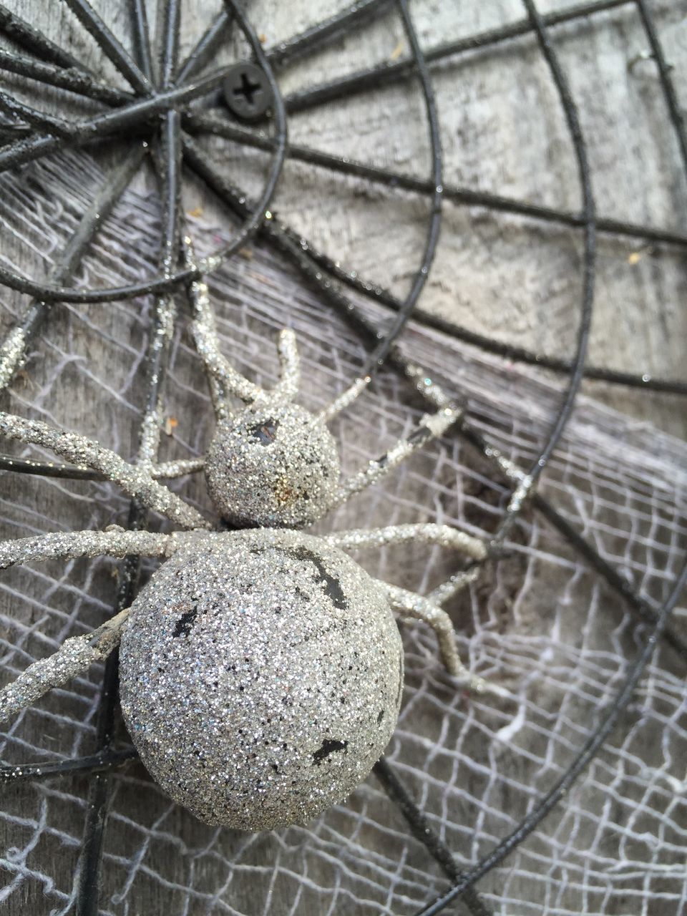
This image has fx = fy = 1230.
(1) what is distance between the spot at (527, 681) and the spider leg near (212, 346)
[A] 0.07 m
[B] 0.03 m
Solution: [A]
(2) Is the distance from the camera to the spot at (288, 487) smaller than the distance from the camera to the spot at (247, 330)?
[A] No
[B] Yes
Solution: [B]
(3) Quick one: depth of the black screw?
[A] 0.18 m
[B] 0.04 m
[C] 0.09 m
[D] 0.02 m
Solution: [A]
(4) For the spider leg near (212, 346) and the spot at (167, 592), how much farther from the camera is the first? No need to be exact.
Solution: 0.02 m
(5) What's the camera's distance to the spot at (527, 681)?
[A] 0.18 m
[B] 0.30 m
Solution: [A]
